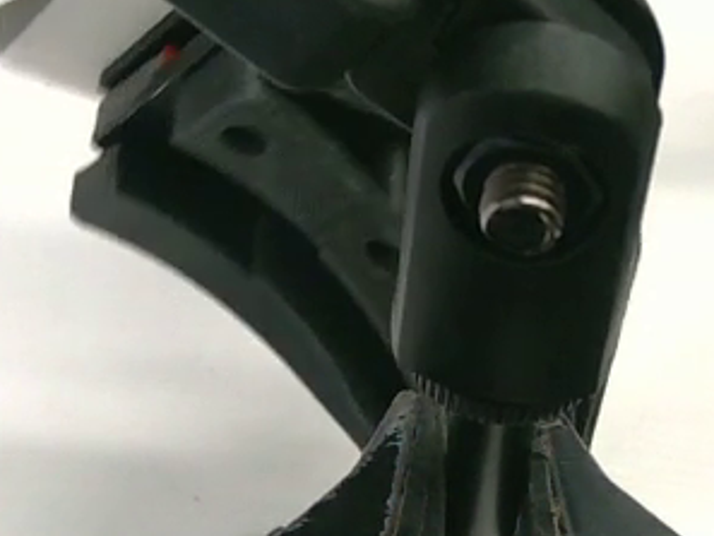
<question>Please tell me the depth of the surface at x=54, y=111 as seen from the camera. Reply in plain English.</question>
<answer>Roughly 51.2 centimetres from the viewpoint.</answer>
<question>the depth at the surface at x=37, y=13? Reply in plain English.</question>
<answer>Roughly 17.3 centimetres from the viewpoint.</answer>
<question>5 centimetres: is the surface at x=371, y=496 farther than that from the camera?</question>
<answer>Yes</answer>
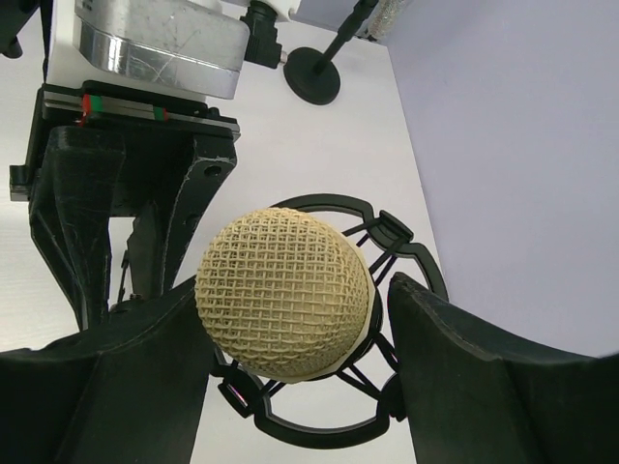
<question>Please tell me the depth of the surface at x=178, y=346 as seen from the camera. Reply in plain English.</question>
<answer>Roughly 10.1 centimetres from the viewpoint.</answer>
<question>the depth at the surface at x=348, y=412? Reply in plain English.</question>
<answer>Roughly 53.1 centimetres from the viewpoint.</answer>
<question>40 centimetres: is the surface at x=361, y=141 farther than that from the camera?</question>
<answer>Yes</answer>
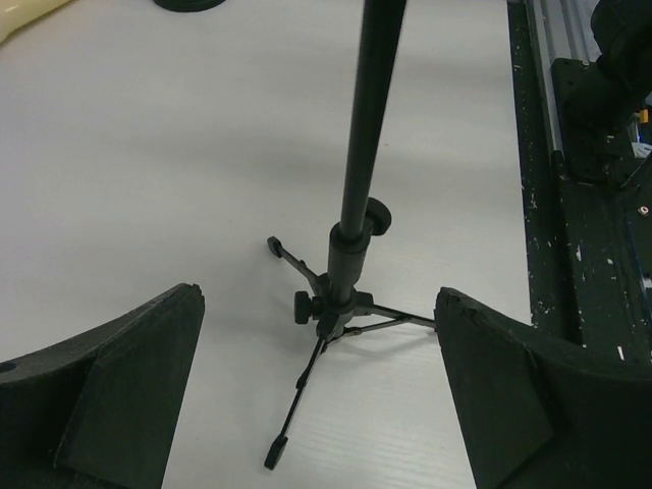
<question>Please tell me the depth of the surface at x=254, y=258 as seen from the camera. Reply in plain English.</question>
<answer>Roughly 35.9 centimetres from the viewpoint.</answer>
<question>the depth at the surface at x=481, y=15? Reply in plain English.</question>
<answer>Roughly 56.4 centimetres from the viewpoint.</answer>
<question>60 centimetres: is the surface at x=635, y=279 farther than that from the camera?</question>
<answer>No</answer>
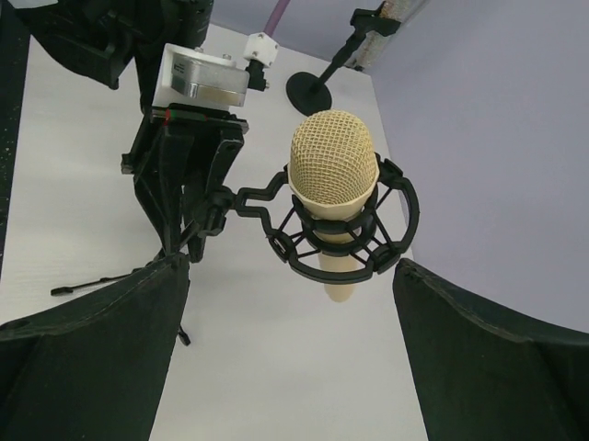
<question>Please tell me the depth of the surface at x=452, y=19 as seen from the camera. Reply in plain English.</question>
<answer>Roughly 71.9 centimetres from the viewpoint.</answer>
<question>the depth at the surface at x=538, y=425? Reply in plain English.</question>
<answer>Roughly 6.4 centimetres from the viewpoint.</answer>
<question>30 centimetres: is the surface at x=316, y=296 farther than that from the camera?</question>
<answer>Yes</answer>
